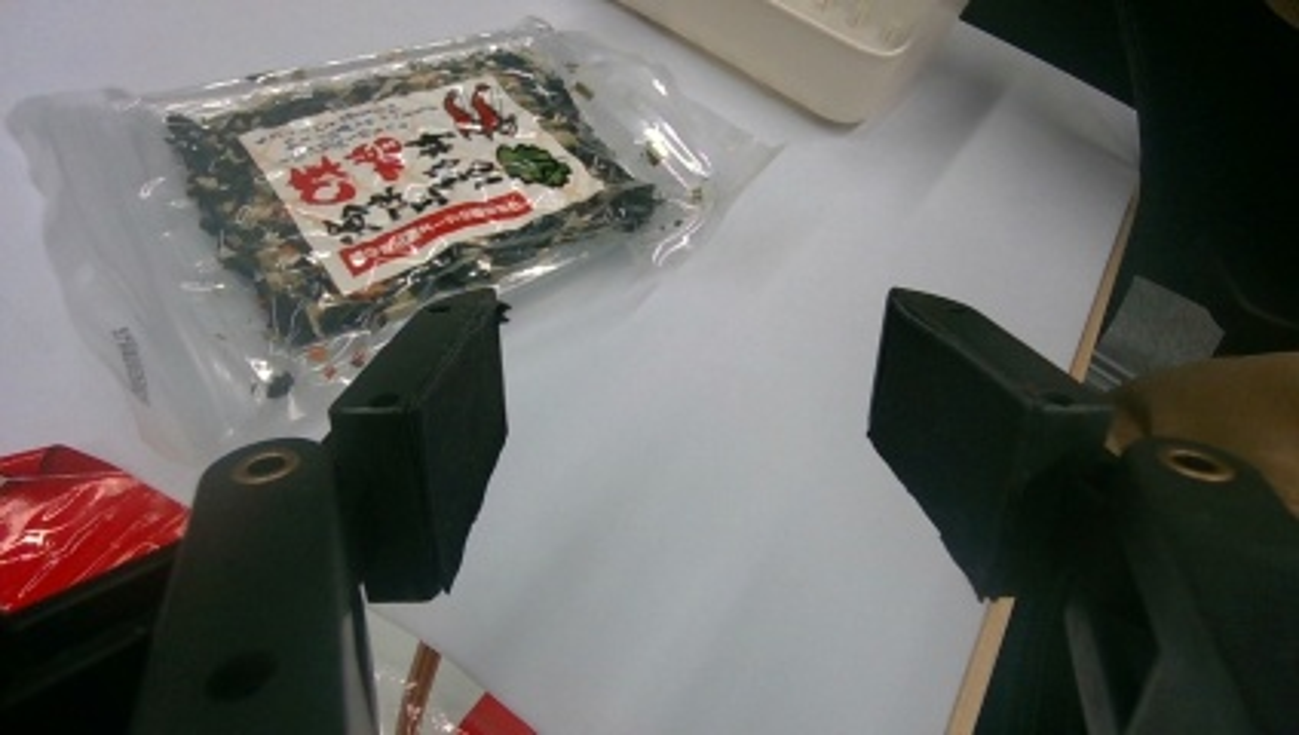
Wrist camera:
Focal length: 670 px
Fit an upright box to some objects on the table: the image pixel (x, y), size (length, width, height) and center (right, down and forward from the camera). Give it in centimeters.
clear plastic food packet: [237, 252]; [26.8, 18.6, 2.2]; [-9.6, -8.6, 28.7] cm

